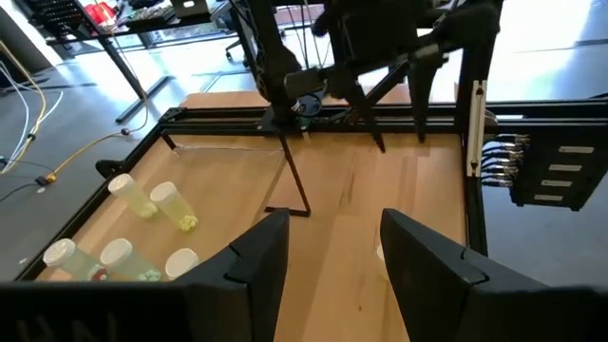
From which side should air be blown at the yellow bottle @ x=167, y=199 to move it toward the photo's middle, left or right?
Left
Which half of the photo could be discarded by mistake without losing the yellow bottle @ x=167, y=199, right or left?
Right
